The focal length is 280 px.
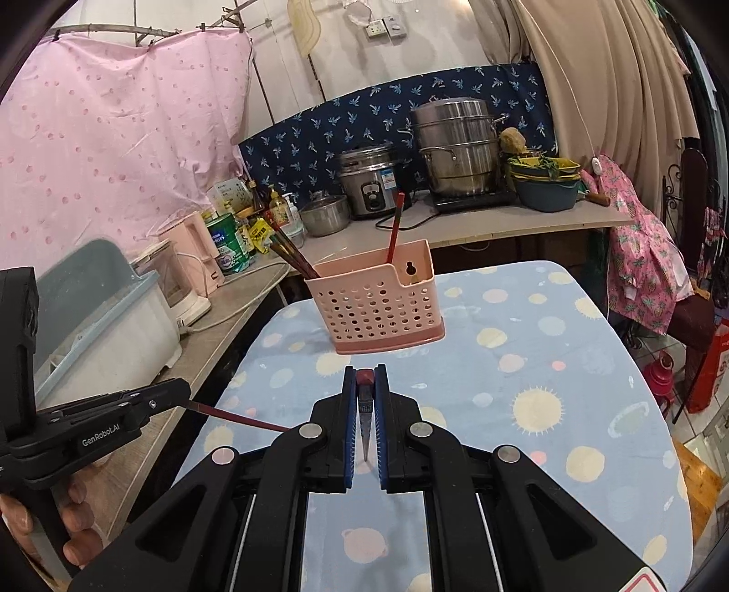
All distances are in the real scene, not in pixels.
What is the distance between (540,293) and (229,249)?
91.3cm

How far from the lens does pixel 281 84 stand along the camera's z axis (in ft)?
3.350

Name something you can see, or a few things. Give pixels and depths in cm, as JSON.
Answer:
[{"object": "counter", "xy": [523, 223], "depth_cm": 65.2}]

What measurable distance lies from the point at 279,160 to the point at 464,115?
0.883m

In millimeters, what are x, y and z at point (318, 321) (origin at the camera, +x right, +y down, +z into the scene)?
(-100, 32, 586)

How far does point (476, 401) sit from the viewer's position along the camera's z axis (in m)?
0.313

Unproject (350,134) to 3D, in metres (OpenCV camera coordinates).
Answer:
(-0.068, -0.742, 1.061)

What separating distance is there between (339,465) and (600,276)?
1081 millimetres

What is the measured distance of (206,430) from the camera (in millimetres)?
391

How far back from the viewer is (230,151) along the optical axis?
1.048 meters

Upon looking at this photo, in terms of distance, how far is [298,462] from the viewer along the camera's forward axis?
6.3cm

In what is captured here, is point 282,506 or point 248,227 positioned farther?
point 248,227

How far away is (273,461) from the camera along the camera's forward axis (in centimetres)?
6.2

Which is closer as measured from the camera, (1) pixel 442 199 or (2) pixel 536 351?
(2) pixel 536 351

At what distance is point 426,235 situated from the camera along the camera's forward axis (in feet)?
2.416

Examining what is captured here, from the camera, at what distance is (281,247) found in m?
0.372

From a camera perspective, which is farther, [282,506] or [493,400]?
[493,400]

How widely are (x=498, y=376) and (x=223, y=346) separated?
0.480 metres
